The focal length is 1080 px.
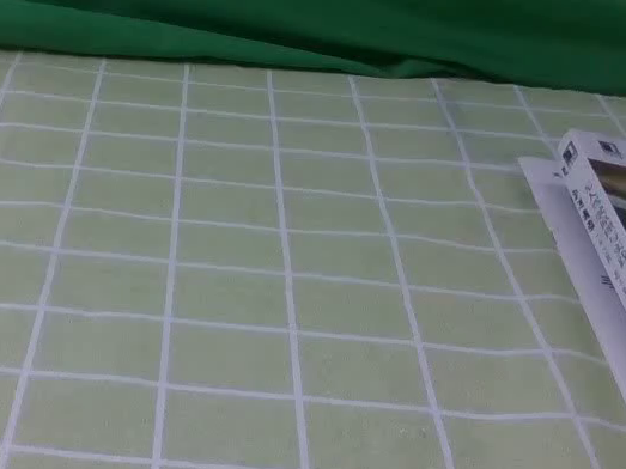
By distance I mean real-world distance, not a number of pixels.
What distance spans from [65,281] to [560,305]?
0.679ft

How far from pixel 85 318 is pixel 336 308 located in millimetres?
103

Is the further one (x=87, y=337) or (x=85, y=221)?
(x=85, y=221)

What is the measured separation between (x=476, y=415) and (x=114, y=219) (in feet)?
0.62

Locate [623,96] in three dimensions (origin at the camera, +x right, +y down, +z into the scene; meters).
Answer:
(0.184, -0.082, 0.680)

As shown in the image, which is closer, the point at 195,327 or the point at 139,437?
the point at 139,437

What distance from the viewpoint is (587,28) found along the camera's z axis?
66.0cm

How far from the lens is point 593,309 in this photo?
1.524 ft

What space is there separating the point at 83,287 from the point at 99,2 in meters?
0.27

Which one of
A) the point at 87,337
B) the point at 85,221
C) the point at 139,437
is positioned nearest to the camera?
the point at 139,437

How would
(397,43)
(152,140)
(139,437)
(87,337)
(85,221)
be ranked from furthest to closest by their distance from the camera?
(397,43), (152,140), (85,221), (87,337), (139,437)

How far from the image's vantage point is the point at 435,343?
43.2 cm

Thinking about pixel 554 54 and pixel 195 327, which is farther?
pixel 554 54

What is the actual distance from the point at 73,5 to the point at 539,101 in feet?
0.92

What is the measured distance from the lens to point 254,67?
0.65m

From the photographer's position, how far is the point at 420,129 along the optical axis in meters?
0.60

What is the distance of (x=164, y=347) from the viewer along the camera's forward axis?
0.41m

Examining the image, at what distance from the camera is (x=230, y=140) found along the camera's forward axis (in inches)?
22.46

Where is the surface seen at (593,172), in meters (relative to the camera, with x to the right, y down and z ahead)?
(0.125, -0.027, 0.508)

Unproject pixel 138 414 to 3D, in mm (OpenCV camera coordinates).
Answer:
(-61, 63, 374)

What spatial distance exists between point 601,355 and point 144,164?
0.23 metres

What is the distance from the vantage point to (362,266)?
478mm

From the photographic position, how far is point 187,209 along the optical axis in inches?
19.78
